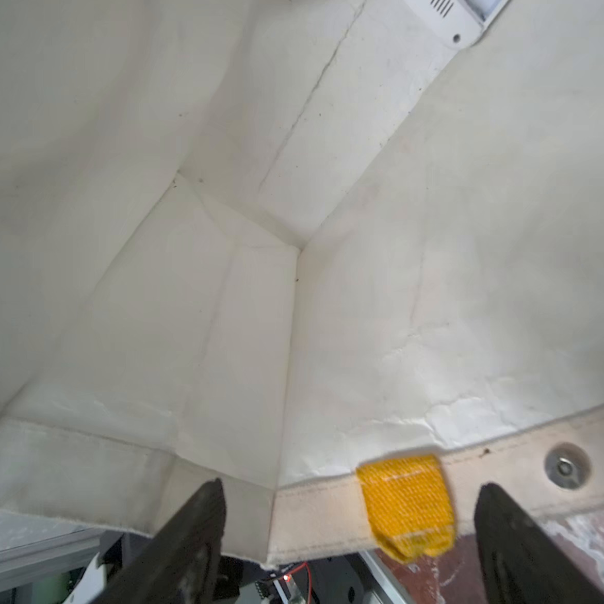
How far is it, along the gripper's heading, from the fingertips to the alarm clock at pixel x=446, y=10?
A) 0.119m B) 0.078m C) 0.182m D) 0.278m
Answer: C)
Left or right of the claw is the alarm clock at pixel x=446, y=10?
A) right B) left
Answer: A)
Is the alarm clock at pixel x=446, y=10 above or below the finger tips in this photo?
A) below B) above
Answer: B)
